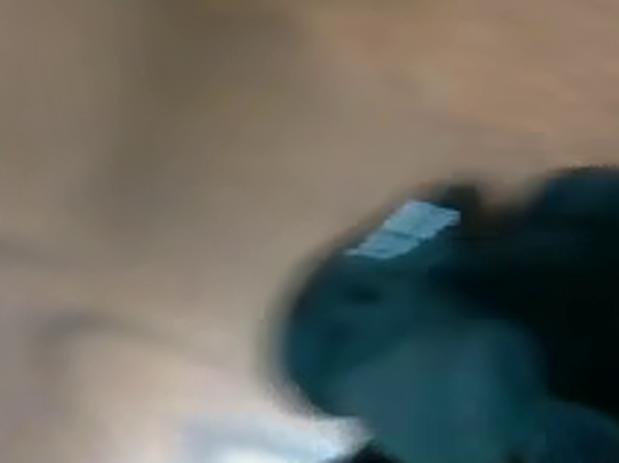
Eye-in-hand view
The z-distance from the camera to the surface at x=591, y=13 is 512 mm.
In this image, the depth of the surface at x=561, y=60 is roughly 511 mm.
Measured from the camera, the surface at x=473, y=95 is 525 mm away.
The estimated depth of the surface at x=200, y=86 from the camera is 586 mm.
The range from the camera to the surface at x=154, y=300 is 563 mm.
